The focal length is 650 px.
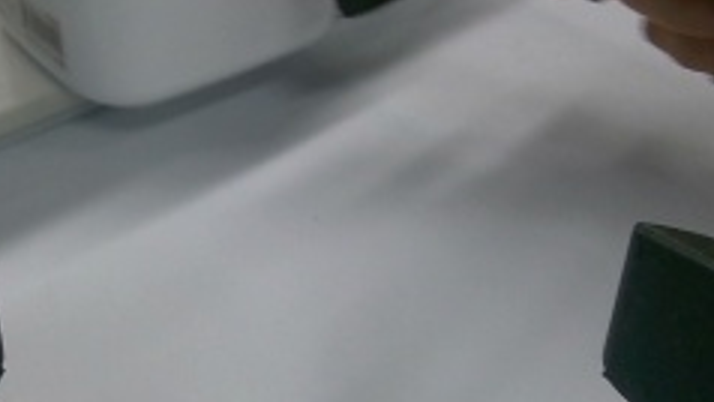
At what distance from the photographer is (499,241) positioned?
0.750ft

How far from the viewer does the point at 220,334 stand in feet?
0.58

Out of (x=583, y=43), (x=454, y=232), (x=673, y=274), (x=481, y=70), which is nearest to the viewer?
(x=673, y=274)

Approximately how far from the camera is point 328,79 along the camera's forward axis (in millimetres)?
284

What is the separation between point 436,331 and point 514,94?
14.2 centimetres

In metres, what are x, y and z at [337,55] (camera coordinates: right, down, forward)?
(-0.010, -0.065, 0.301)

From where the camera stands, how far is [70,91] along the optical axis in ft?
0.72

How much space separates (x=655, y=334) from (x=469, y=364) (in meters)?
0.10

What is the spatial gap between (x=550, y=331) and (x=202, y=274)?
0.348 ft

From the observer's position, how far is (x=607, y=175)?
0.878ft

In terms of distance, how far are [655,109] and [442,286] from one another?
0.524 feet

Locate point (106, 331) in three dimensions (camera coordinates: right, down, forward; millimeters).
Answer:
(-69, 36, 171)

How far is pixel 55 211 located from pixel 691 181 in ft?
0.78

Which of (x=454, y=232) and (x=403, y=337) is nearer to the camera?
(x=403, y=337)

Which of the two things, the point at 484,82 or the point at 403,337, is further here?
the point at 484,82

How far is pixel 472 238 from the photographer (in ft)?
0.75

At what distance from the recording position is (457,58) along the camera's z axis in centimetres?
31.6

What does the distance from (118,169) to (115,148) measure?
0.038ft

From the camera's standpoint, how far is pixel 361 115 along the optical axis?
27.0 centimetres

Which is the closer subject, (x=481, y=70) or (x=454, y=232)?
(x=454, y=232)

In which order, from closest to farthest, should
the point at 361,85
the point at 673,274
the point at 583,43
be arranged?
the point at 673,274, the point at 361,85, the point at 583,43

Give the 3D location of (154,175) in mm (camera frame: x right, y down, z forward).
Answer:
(-71, -9, 221)

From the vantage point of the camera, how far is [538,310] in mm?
209
